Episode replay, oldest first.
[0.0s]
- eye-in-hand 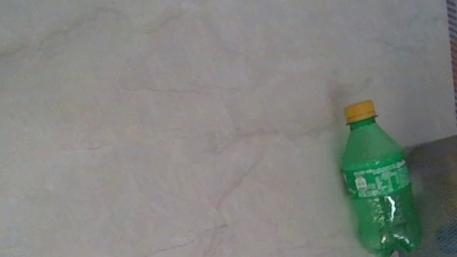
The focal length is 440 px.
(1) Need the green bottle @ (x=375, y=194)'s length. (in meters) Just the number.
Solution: 0.154
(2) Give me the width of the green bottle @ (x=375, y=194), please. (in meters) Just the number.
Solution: 0.062
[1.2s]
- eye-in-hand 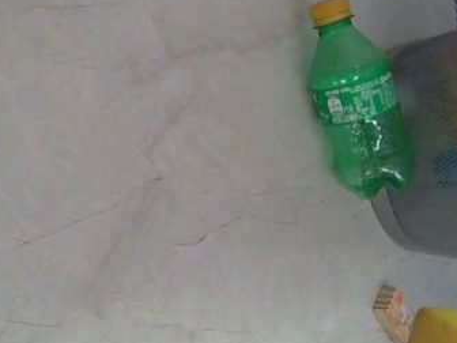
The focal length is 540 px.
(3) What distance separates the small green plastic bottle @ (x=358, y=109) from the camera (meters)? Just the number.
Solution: 0.403
